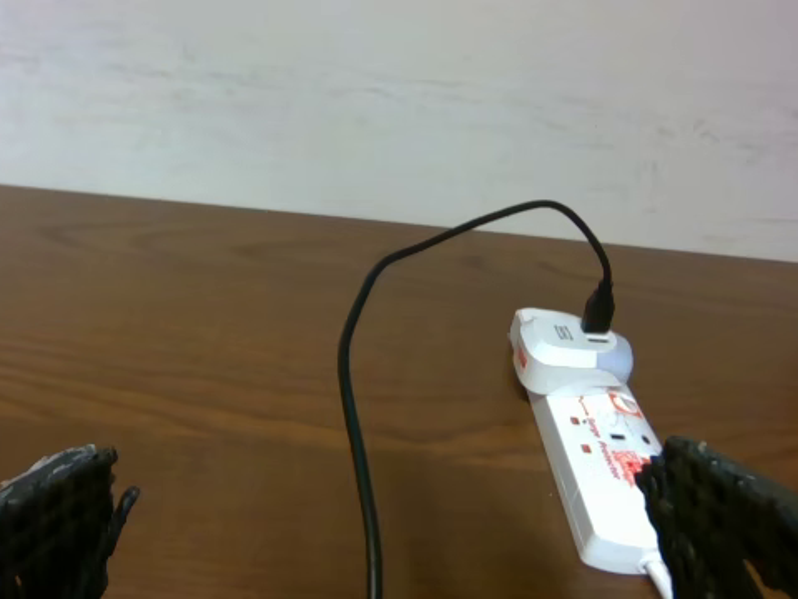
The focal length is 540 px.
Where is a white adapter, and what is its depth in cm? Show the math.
Pixel: (571, 363)
Edges: (551, 466), (653, 435)
Size in the image = √((653 − 551)² + (466 − 435)²) = 107 px
Physical size ≈ 6.6 cm
Depth = focal length × physical size ÷ size in the image = 540 × 6.6 ÷ 107 = 33.3 cm
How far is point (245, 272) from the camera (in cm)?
50.0
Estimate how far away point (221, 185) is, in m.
0.62
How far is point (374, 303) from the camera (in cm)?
46.8
